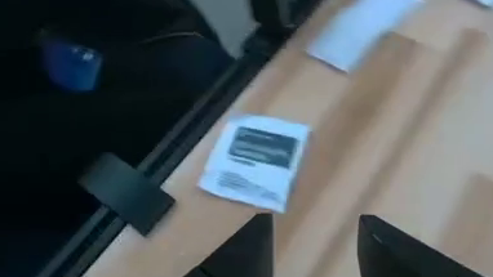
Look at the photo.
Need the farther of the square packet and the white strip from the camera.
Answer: the white strip
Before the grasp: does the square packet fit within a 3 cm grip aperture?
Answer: no
